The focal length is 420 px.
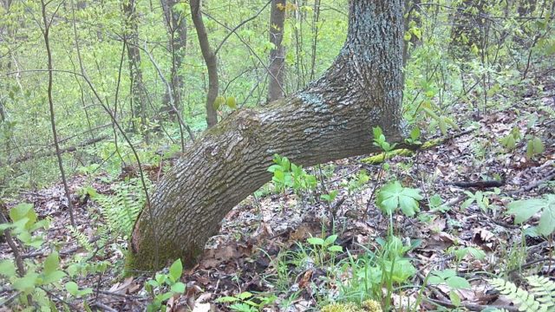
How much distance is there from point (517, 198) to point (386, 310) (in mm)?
2011

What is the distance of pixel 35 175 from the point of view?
316 inches

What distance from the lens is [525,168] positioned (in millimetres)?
3959

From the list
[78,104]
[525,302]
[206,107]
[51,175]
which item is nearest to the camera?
[525,302]

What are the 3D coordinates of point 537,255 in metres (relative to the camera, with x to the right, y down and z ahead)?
(1.51, 0.58, 2.42)

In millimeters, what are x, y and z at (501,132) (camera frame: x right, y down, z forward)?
(2645, -281, 4930)

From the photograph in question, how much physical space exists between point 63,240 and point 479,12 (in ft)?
21.6

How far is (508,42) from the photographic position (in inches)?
295

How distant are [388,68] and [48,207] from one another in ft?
17.8

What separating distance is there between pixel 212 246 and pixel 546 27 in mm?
3983

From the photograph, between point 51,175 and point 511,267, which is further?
point 51,175

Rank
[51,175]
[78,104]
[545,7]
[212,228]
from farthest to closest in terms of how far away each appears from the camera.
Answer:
[78,104] > [51,175] > [545,7] > [212,228]

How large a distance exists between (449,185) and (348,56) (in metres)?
1.60

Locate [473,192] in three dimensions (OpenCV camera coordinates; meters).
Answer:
(1.75, 0.33, 3.71)

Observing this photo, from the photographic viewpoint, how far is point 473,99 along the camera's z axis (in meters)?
6.25

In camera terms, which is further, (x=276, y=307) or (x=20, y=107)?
(x=20, y=107)

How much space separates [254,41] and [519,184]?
7699mm

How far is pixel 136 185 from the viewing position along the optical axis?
5000 mm

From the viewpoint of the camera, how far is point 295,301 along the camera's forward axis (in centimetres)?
245

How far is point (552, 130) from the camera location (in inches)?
168

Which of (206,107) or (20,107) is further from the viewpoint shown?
(20,107)

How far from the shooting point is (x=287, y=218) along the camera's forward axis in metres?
3.96

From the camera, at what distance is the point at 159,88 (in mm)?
13945
